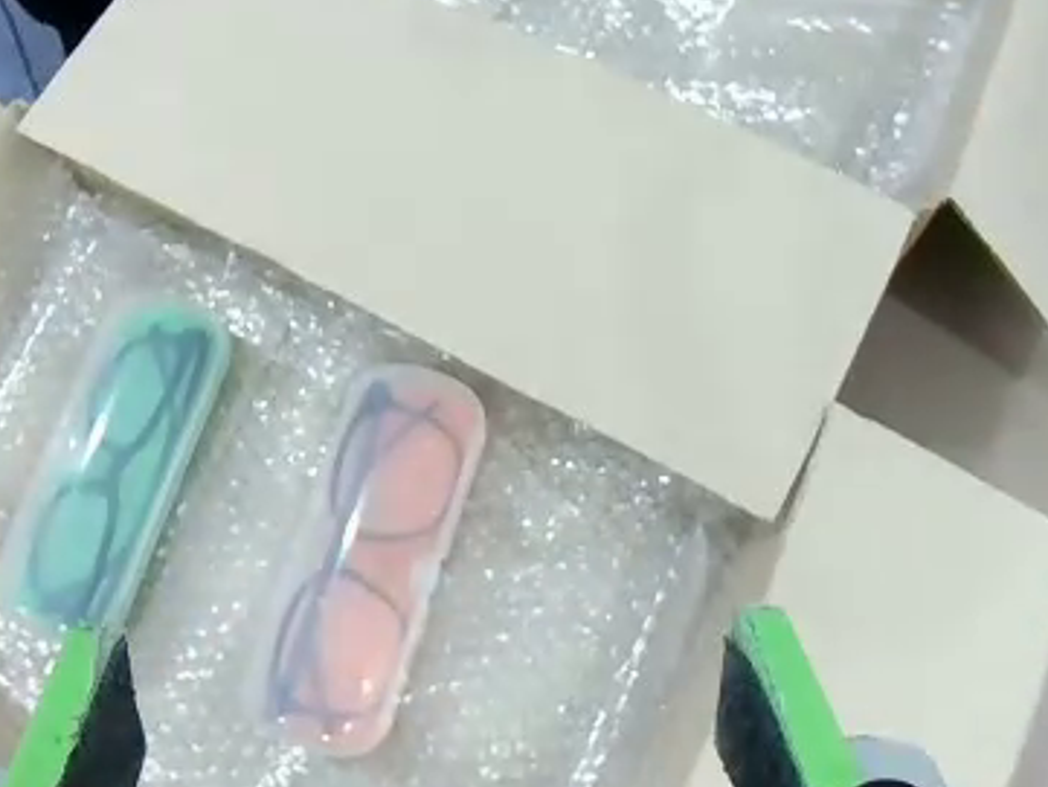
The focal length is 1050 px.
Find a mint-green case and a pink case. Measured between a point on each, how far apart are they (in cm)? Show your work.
Mint-green case: at (111, 463), depth ≈ 44.8 cm
Pink case: at (378, 556), depth ≈ 44.7 cm
Offset in the image plane ≈ 12.4 cm
Depth offset = 44.8 - 44.7 = 0.1 cm
Straight-line distance = √(offset in the image plane² + depth offset²) = √(12.4² + 0.1²) = 12.4 cm
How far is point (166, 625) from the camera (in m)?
0.449
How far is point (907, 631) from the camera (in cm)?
32.4
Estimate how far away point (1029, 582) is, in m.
0.330
